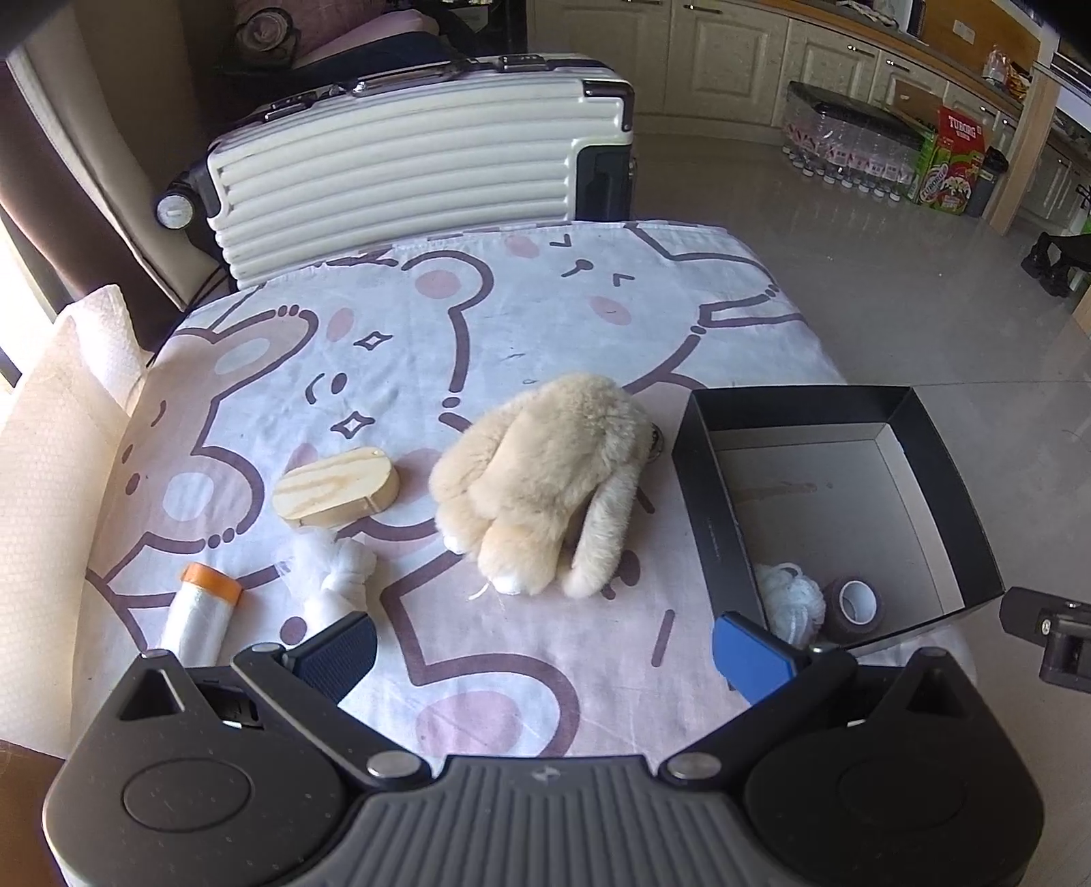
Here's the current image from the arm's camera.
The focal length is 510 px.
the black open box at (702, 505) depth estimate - 12.2 in
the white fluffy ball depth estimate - 10.1 in
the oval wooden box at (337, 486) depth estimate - 13.2 in
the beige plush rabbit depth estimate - 11.2 in
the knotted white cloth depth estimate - 11.5 in
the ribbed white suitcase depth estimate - 17.5 in
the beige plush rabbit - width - 4.8 in
